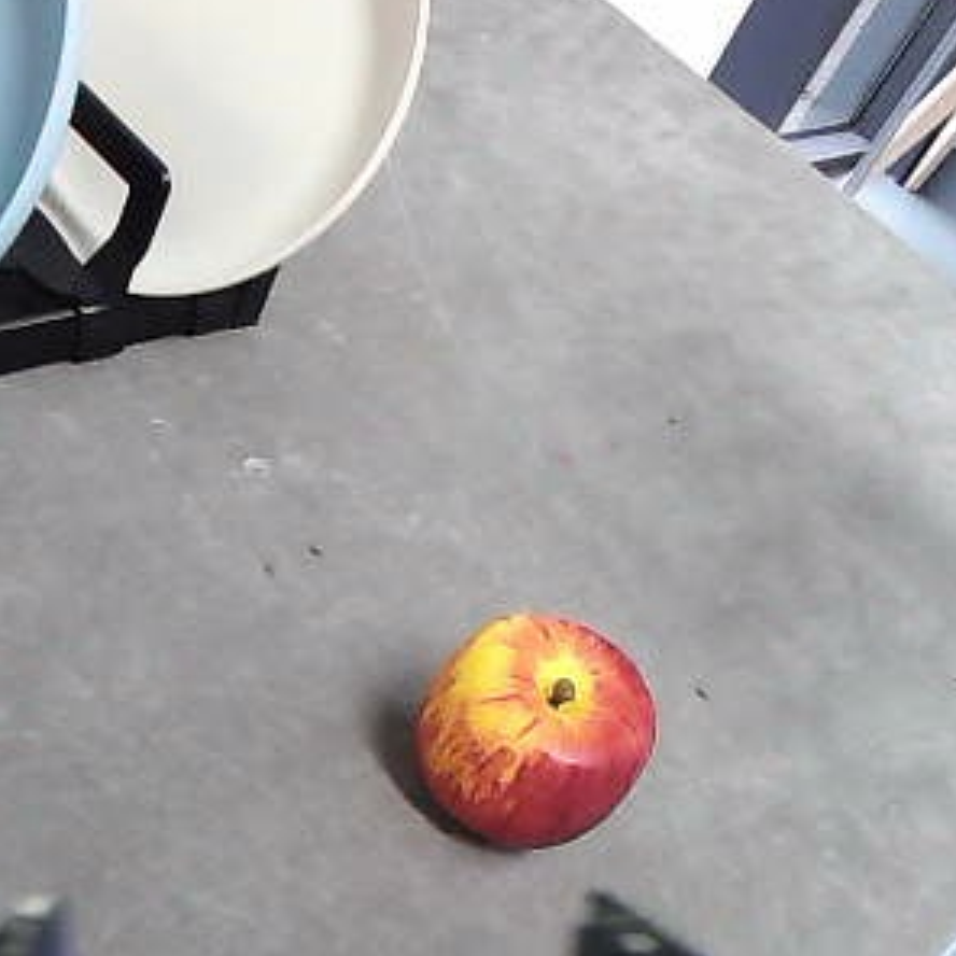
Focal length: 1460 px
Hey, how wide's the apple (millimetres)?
74mm.
